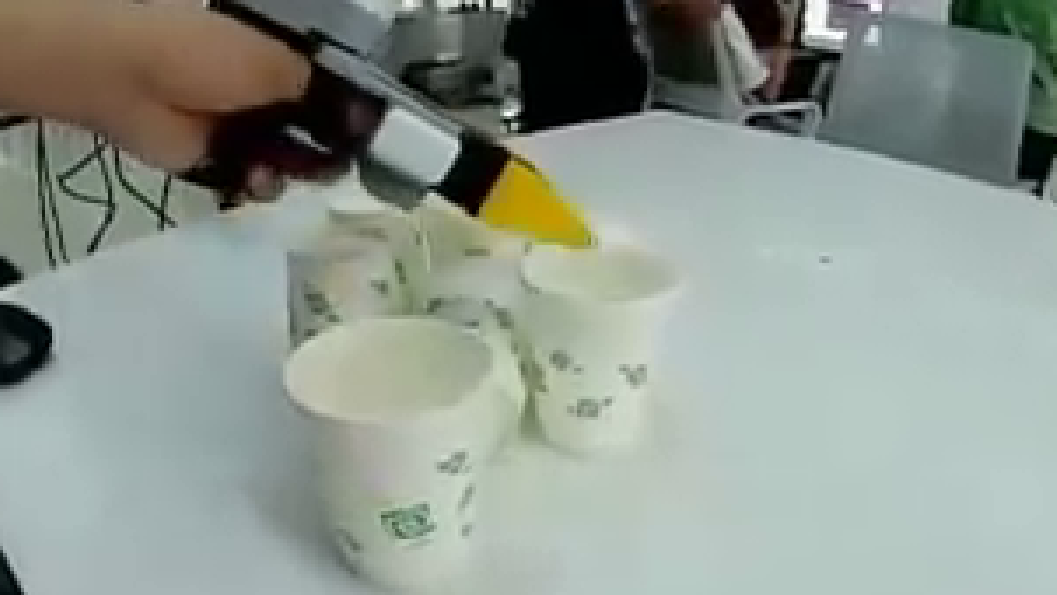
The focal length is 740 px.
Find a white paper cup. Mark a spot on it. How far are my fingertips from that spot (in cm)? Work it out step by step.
Where the fingertips would meet: pixel (650, 572), depth ≈ 12.8 cm
White paper cup: pixel (610, 348), depth ≈ 36.5 cm
Ahead = object depth - fingertip depth = 36.5 - 12.8 = 23.7 cm
Right of the fingertips ≈ -0.1 cm
Down from the fingertips ≈ -1.7 cm
Distance = sqrt(ahead^2 + right^2 + down^2) = sqrt(23.7^2 + (-0.1)^2 + (-1.7)^2) = 23.8 cm
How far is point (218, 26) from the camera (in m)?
0.24
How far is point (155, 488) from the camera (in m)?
0.32
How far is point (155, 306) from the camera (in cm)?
50.8
